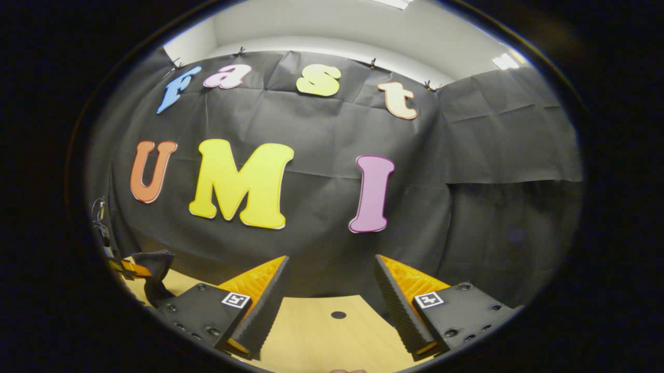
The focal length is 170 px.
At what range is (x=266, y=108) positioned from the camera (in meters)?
0.568

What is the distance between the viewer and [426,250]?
2.254 ft

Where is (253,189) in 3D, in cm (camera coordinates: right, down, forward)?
(-26.8, -0.3, 51.4)

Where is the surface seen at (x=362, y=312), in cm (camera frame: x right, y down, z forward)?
(11.9, 55.4, 48.6)

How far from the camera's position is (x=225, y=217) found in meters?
0.486

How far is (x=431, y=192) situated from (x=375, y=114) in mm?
504

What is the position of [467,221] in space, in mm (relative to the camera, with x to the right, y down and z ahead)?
(669, 175, 617)

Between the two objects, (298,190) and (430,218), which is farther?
(430,218)

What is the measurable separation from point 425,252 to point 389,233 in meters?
0.271

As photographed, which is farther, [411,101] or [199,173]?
[411,101]

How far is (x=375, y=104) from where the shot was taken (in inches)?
27.82

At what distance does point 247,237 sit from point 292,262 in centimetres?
19.6

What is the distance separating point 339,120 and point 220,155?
19.75 inches

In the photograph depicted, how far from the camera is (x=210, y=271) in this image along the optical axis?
0.460 meters

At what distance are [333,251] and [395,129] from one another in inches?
25.88

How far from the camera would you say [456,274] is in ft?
1.894

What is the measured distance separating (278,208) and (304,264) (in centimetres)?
25.5

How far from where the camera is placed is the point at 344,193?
590 mm

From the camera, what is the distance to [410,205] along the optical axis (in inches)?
26.62

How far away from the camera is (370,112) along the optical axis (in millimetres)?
695

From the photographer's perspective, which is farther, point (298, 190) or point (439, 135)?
point (439, 135)
